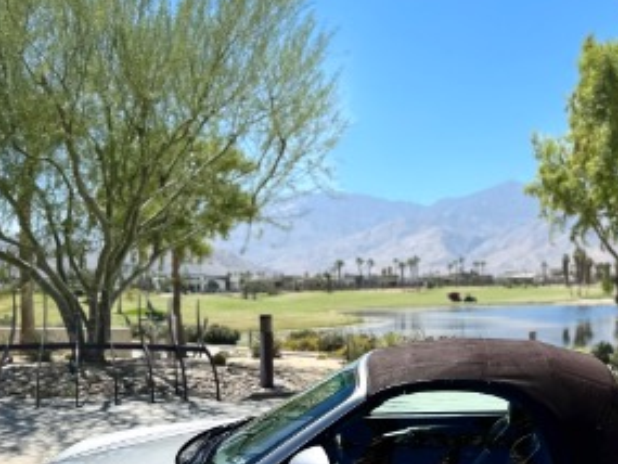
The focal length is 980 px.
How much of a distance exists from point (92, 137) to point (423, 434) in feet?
46.2

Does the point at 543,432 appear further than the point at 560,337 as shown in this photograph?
No

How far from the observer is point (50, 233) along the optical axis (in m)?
18.2

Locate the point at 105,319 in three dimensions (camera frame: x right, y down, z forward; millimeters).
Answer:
(-3645, 1612, 18213)

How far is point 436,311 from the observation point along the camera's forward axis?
214 ft

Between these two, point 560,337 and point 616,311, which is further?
point 616,311

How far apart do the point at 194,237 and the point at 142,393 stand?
7071mm

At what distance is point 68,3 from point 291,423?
13.5 m

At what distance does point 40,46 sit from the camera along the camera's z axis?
1637 centimetres

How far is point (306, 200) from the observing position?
20.0 meters

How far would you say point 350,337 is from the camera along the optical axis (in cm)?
3029

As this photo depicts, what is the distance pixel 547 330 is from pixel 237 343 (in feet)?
45.8

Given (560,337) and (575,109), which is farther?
(560,337)

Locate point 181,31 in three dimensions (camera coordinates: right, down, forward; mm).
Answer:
(-2026, -3217, 16689)

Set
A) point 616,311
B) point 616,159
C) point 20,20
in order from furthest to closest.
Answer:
point 616,311, point 616,159, point 20,20

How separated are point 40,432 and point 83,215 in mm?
7403

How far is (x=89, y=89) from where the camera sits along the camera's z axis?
16.7 meters

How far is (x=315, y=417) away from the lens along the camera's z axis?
3625 millimetres

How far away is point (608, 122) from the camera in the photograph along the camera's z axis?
1019 inches

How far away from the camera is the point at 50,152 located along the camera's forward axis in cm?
1722

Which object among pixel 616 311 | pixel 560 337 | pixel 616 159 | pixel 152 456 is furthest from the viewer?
pixel 616 311

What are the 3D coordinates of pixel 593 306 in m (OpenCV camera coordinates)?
(21.03, 5.46, 70.74)

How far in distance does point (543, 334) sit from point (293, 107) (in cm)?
2146
